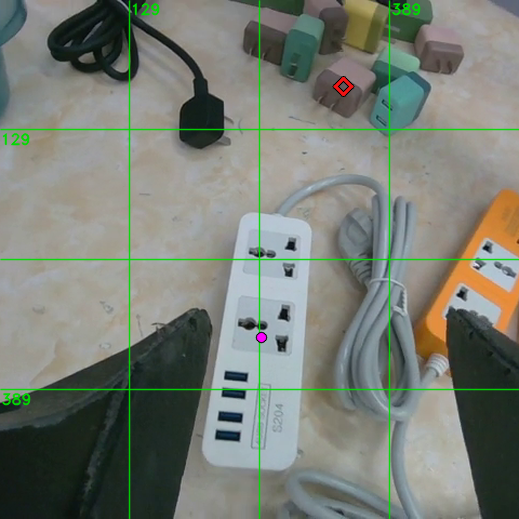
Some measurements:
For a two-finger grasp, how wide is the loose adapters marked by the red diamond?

roughly 0.045 m

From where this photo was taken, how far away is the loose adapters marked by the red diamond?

roughly 0.407 m

